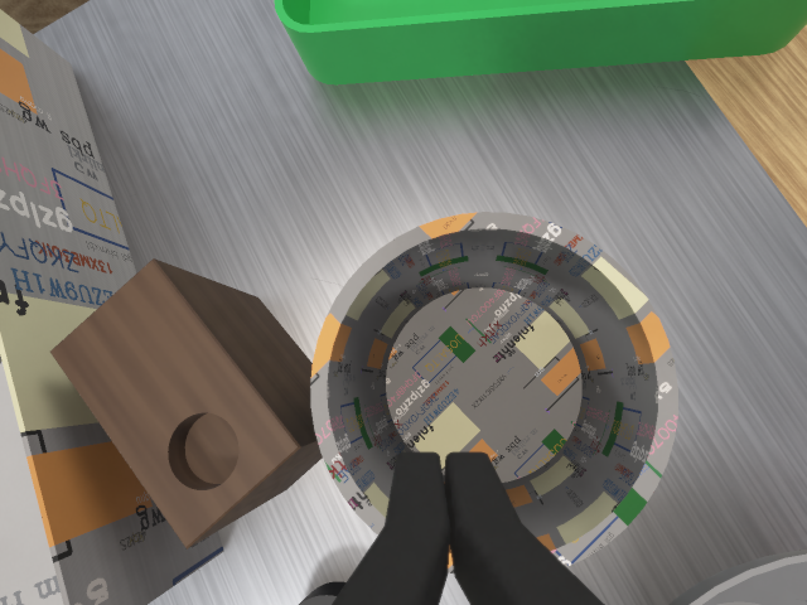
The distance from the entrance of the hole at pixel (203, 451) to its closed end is 0.8 centimetres.
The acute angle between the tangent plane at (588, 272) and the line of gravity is 0°.
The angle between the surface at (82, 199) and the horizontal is 90°.
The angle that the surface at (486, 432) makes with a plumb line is 90°.
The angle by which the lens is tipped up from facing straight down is 11°.
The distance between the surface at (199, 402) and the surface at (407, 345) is 8.2 centimetres.
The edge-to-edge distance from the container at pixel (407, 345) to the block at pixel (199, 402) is 0.7 centimetres.
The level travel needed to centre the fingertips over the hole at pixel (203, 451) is 6.1 centimetres.
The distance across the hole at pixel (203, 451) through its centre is 1.9 centimetres.
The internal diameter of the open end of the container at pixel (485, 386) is 7.3 centimetres.
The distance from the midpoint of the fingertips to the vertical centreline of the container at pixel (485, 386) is 1.8 centimetres.
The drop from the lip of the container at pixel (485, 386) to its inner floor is 7.2 centimetres.
